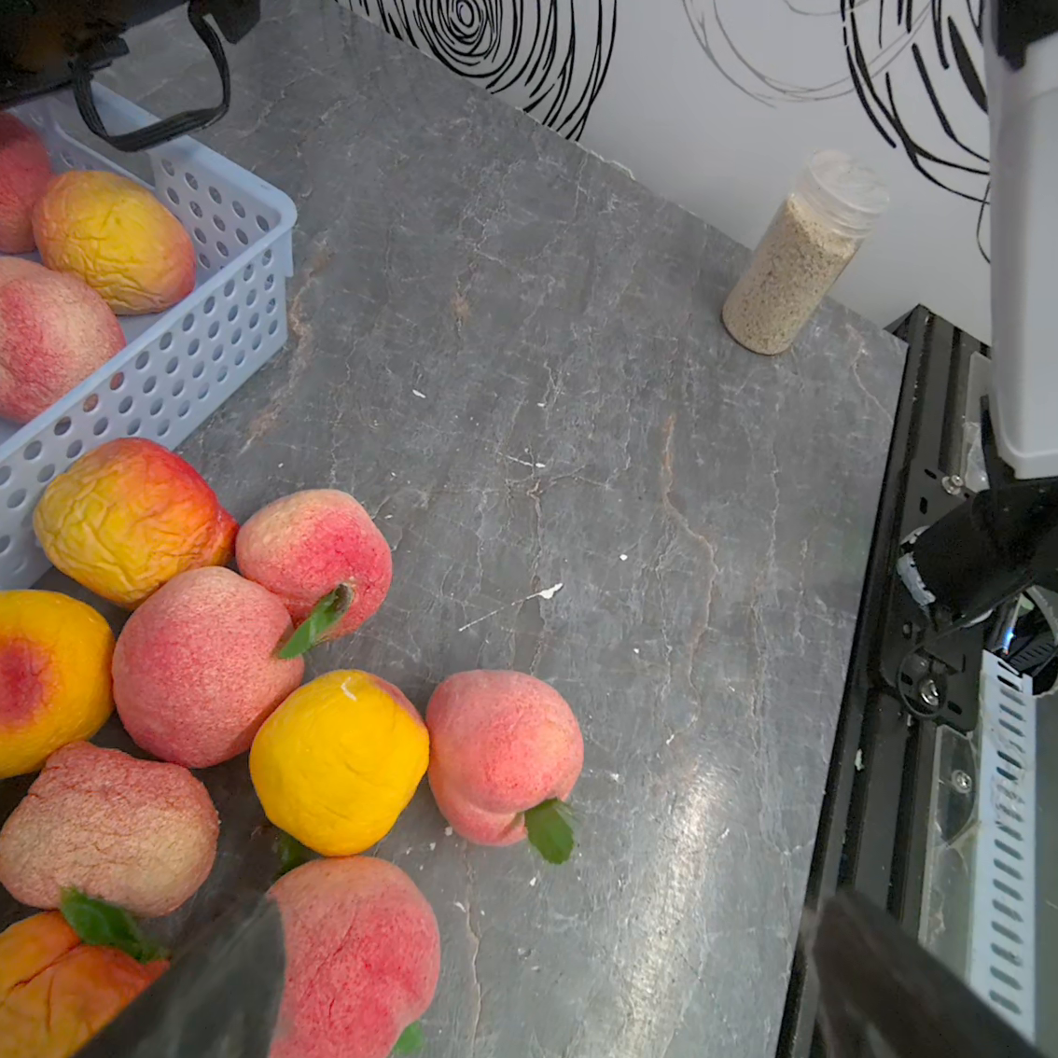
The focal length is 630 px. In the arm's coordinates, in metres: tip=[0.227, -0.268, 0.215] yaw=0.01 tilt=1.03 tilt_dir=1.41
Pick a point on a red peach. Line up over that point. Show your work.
Red peach: at (202, 678)
Spot straight below the gripper: (436, 946)
Offset right in the image ≈ -0.094 m
Offset up in the image ≈ 0.081 m
Image right, in the arm's axes = (cos(yaw), sin(yaw)) = (cos(0.01), sin(0.01)) = (1.000, 0.010)
Image up, in the arm's axes = (-sin(yaw), cos(yaw)) = (-0.010, 1.000)
Move = offset right * image right + offset up * image up = -0.094 * (1.000, 0.010) + 0.081 * (-0.010, 1.000) = (-0.095, 0.080) m
Target = tip + move = (0.227, -0.268) + (-0.095, 0.080) = (0.132, -0.188) m
Length of the move = sqrt((-0.095)^2 + 0.080^2) = 0.124 m
Lined up already (within 0.02 m)? 0.124 >= 0.02, so no
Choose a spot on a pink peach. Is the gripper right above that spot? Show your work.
Pink peach: at (508, 748)
Spot straight below the gripper: (436, 946)
Offset right in the image ≈ 0.021 m
Offset up in the image ≈ 0.064 m
Image right, in the arm's axes = (cos(yaw), sin(yaw)) = (cos(0.01), sin(0.01)) = (1.000, 0.010)
Image up, in the arm's axes = (-sin(yaw), cos(yaw)) = (-0.010, 1.000)
Move = offset right * image right + offset up * image up = 0.021 * (1.000, 0.010) + 0.064 * (-0.010, 1.000) = (0.020, 0.064) m
Target = tip + move = (0.227, -0.268) + (0.020, 0.064) = (0.247, -0.204) m
Length of the move = sqrt(0.020^2 + 0.064^2) = 0.067 m
Lined up (within 0.02 m)? 0.067 >= 0.02, so no
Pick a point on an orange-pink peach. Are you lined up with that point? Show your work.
Orange-pink peach: at (109, 829)
Spot straight below the gripper: (436, 946)
Offset right in the image ≈ -0.114 m
Offset up in the image ≈ 0.032 m
Image right, in the arm's axes = (cos(yaw), sin(yaw)) = (cos(0.01), sin(0.01)) = (1.000, 0.010)
Image up, in the arm's axes = (-sin(yaw), cos(yaw)) = (-0.010, 1.000)
Move = offset right * image right + offset up * image up = -0.114 * (1.000, 0.010) + 0.032 * (-0.010, 1.000) = (-0.114, 0.031) m
Target = tip + move = (0.227, -0.268) + (-0.114, 0.031) = (0.113, -0.237) m
Length of the move = sqrt((-0.114)^2 + 0.031^2) = 0.118 m
Lined up (within 0.02 m)? 0.118 >= 0.02, so no
